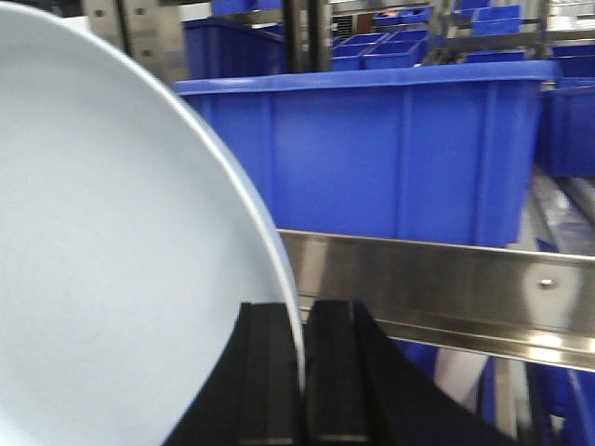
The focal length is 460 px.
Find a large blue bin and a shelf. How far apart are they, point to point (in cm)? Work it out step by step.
Large blue bin: at (390, 158), depth ~ 40.1 cm
Shelf: at (521, 307), depth ~ 41.6 cm
Offset across the image ~ 17.8 cm
Depth offset = 41.6 - 40.1 = 1.5 cm
Total distance = sqrt(offset across the image**2 + depth offset**2) = sqrt(17.8**2 + 1.5**2) = 17.9 cm
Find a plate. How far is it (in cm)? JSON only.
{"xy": [112, 251], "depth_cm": 15.4}
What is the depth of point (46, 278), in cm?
16.2
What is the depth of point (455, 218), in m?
0.394
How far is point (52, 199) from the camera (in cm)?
15.4
